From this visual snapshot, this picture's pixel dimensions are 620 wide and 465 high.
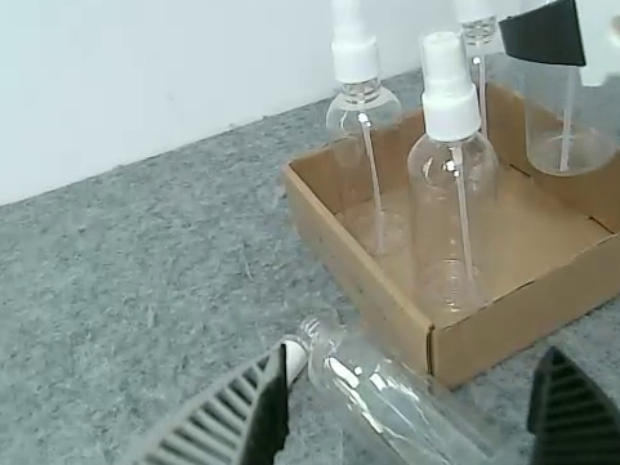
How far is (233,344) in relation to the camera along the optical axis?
1.019ft

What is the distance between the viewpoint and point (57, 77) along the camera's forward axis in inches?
16.64

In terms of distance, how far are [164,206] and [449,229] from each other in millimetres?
227

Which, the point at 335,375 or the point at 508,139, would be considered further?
the point at 508,139

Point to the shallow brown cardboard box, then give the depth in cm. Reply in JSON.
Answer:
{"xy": [556, 294], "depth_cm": 25.6}

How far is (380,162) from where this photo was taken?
31.3 centimetres

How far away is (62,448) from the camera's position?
0.925 feet

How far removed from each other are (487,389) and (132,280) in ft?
0.726

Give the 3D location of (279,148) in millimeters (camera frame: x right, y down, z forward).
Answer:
(-23, -64, 451)

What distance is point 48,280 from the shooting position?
37.9cm

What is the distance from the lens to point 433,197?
0.831ft

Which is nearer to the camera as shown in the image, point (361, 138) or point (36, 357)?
point (361, 138)

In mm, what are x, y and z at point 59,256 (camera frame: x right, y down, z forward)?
(-164, 16, 395)

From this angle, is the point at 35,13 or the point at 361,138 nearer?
the point at 361,138

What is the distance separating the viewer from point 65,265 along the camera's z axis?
0.388m

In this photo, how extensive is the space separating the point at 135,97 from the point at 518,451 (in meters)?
0.358

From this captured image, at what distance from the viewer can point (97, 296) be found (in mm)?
359

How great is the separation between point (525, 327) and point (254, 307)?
14.7 cm
